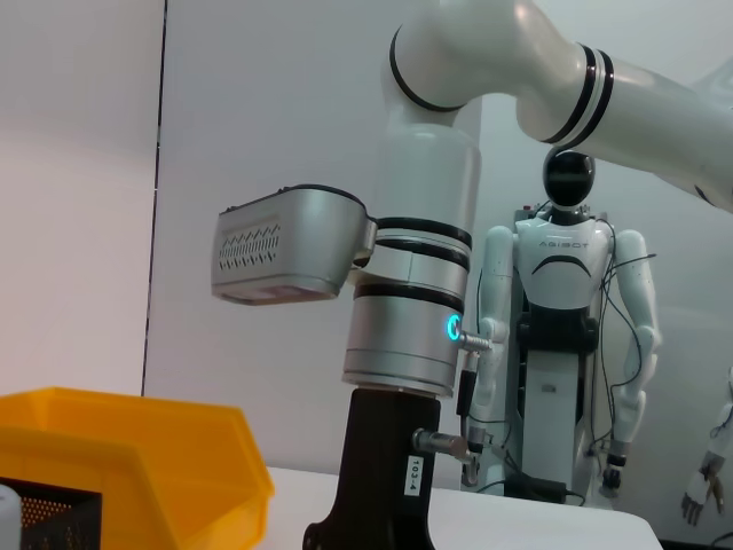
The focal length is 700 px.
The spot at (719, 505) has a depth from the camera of 2.16 metres.
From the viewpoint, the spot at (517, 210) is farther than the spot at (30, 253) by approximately 1.82 metres.
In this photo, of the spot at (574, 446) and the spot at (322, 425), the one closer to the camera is the spot at (322, 425).
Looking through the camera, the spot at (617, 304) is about 2.30 metres away.
